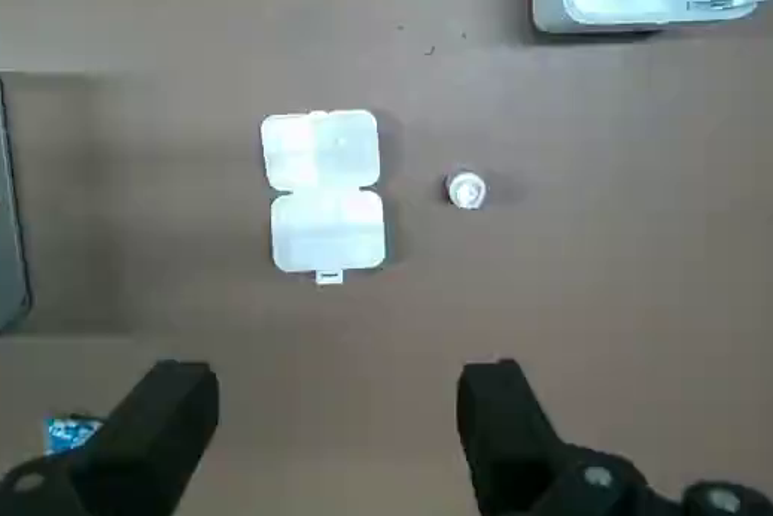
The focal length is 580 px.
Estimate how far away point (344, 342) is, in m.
0.61
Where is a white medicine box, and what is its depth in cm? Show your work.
Pixel: (322, 155)
Opposite edges: (317, 112), (331, 282)
Span in pixels = √((331 − 317)² + (282 − 112)²) = 171 px
True span ≈ 16.3 cm
Depth = focal length × true span ÷ span in pixels = 580 × 16.3 ÷ 171 = 55.3 cm
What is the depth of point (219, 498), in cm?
64.2
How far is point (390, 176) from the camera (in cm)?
57.4
